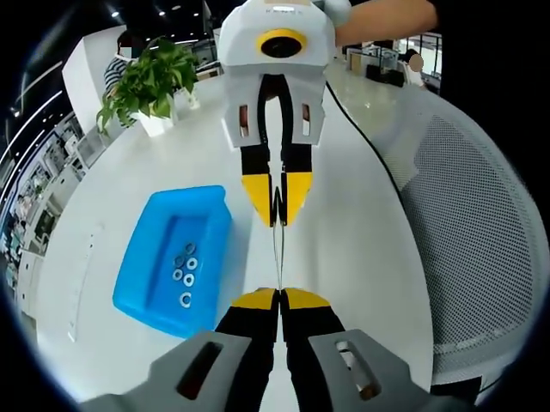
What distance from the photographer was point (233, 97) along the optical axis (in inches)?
4.64

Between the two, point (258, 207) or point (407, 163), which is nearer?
point (258, 207)

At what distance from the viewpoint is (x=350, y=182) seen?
0.844ft

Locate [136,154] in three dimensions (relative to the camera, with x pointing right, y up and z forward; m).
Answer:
(-0.476, 0.176, 0.451)

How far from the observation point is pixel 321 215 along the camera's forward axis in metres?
0.227

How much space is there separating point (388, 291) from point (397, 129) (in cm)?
28.1

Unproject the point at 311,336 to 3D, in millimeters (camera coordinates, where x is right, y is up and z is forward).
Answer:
(13, -50, 56)

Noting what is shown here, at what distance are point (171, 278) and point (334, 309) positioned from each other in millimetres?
193

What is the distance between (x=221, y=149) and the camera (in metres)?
0.358

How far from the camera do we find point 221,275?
18.7 cm

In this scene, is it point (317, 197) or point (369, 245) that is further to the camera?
point (317, 197)

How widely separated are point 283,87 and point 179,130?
0.505 m

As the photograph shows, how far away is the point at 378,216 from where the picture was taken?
0.214 meters

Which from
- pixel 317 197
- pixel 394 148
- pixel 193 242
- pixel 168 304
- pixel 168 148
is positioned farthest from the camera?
pixel 168 148

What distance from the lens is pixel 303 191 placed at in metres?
0.142

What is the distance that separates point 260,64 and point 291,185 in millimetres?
95

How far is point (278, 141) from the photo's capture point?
34.8cm

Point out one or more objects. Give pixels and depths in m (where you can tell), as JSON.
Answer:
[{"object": "mesh office chair", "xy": [481, 249]}, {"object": "tweezers", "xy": [278, 252], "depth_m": 0.202}, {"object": "container", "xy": [146, 274], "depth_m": 0.179}]
